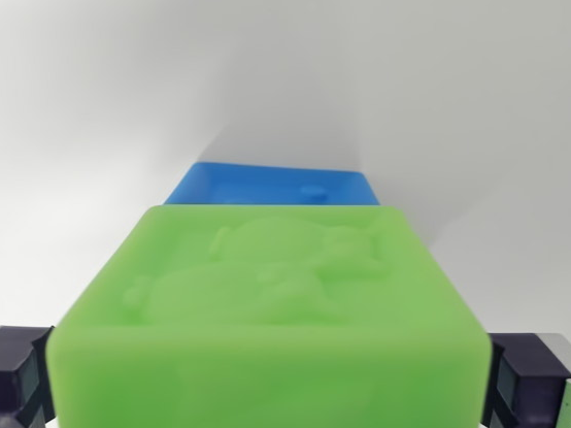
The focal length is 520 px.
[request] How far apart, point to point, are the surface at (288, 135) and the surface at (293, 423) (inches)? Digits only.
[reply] 4.0
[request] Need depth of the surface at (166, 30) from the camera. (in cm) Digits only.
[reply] 15.0
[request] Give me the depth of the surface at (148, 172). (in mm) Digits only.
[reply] 162
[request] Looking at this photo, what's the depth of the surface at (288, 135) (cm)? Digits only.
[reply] 15.9
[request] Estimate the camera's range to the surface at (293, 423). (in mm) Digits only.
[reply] 72
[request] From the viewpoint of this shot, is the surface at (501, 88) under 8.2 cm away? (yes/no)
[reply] No.
